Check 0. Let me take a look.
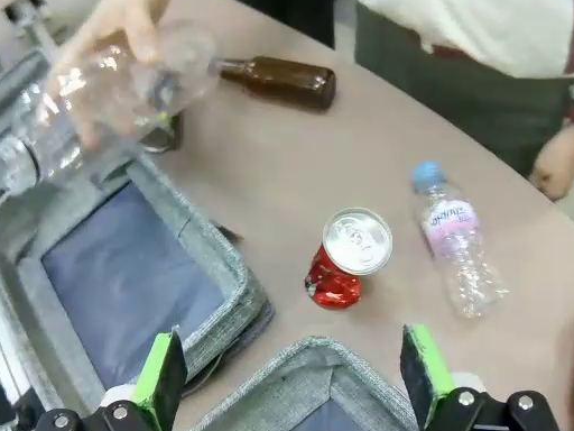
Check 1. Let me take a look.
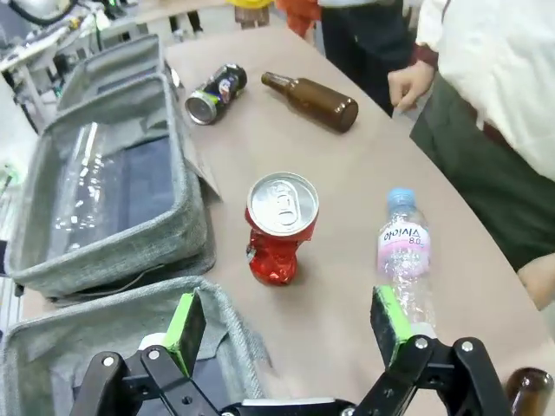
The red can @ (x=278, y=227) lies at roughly 21.8 cm from the camera.
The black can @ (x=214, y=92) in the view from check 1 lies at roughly 48.9 cm from the camera.
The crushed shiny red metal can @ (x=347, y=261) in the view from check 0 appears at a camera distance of 28.8 cm.
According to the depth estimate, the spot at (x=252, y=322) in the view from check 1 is 28.7 cm from the camera.
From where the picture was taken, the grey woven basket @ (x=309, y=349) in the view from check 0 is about 29.7 cm away.
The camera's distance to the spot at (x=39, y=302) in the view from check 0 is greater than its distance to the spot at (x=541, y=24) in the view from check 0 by 8.3 cm.
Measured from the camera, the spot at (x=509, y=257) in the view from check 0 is 39.2 cm away.
